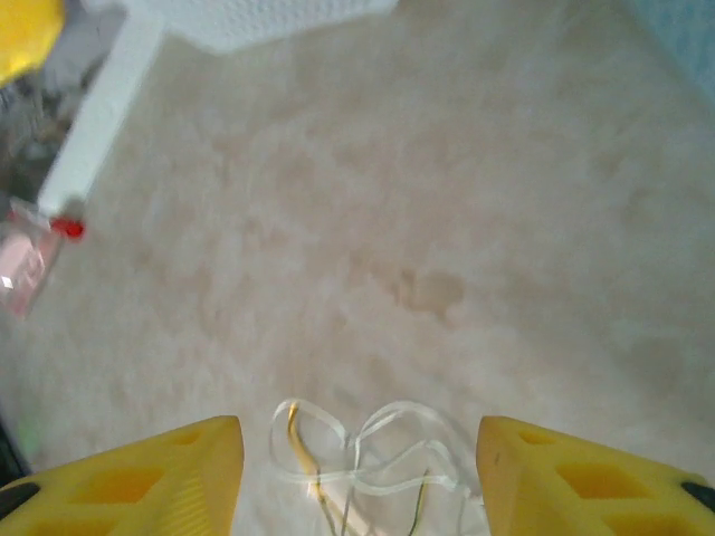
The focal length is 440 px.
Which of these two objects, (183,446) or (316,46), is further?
(316,46)

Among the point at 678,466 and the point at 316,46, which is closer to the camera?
the point at 678,466

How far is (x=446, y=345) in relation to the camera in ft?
0.746

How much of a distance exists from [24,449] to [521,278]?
0.422m

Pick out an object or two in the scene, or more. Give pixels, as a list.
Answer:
- cables (354,474)

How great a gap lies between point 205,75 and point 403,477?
1.245ft

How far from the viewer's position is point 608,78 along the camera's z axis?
0.746 feet

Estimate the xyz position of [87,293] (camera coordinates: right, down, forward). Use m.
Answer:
(-0.244, 0.018, 0.394)

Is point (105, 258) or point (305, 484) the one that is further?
point (105, 258)

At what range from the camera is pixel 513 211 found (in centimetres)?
23.1

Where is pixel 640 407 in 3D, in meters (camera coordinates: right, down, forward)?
(0.118, 0.056, 0.181)

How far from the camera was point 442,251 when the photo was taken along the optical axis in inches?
9.59

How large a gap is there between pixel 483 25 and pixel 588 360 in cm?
21.2

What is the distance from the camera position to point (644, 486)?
0.064 m

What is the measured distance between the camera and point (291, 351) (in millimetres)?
272

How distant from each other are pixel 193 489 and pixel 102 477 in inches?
0.59

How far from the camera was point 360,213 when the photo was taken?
0.910ft

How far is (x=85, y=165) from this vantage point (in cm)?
43.0
